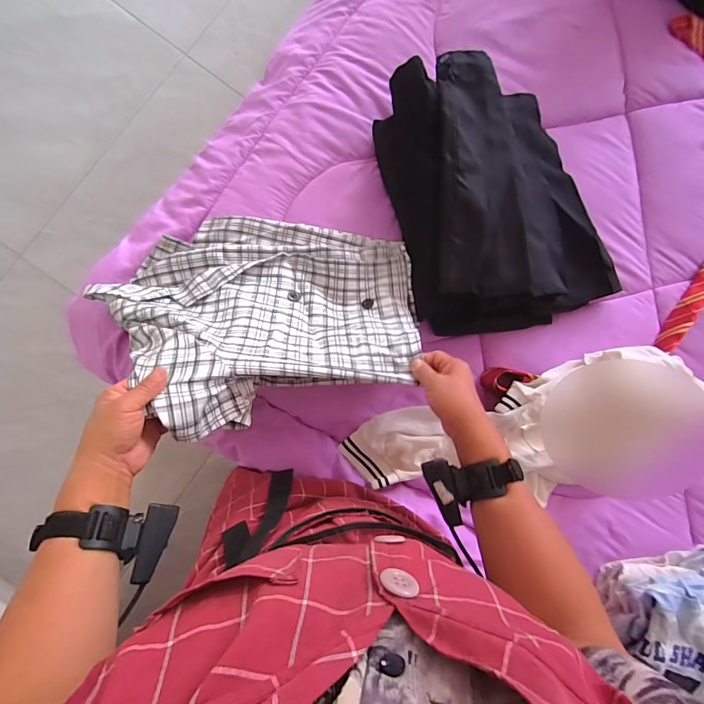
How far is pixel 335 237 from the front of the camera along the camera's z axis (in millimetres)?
621

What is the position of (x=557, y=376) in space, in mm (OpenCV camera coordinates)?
(325, 38, 614)

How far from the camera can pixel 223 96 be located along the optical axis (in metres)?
1.190

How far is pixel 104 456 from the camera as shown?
35.4 cm

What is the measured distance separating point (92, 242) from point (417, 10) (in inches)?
41.33

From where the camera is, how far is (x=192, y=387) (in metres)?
0.420

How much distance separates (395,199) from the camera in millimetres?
623

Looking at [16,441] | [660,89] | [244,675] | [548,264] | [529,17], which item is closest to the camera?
[244,675]

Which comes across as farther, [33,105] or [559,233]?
[33,105]

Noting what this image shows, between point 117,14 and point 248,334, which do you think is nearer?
point 248,334

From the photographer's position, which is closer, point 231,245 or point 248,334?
point 248,334

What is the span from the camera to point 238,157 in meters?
0.654

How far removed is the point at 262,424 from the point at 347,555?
37.9 cm

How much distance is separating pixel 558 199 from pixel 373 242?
301 mm

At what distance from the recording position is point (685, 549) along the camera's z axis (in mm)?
691

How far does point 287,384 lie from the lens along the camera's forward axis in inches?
19.61

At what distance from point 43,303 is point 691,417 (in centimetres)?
154.6

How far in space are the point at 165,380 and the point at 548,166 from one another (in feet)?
2.158

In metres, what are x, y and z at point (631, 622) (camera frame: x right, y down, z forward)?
(0.420, 0.406, 0.583)

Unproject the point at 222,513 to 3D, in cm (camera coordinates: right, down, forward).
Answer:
(-17.4, 21.8, 52.3)

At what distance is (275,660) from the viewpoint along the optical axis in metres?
0.182

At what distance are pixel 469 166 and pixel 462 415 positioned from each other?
14.16 inches

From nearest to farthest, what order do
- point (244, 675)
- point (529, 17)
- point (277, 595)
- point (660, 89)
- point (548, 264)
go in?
point (244, 675) < point (277, 595) < point (548, 264) < point (529, 17) < point (660, 89)
